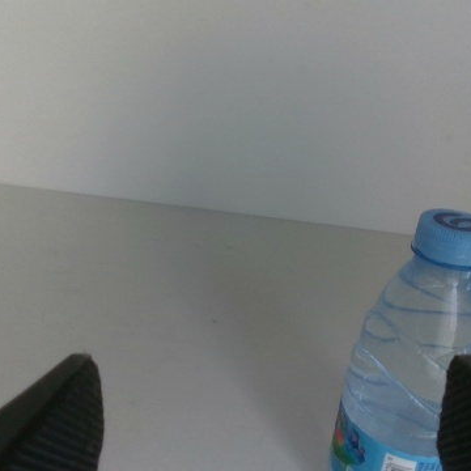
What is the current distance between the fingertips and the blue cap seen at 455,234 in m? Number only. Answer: 0.142
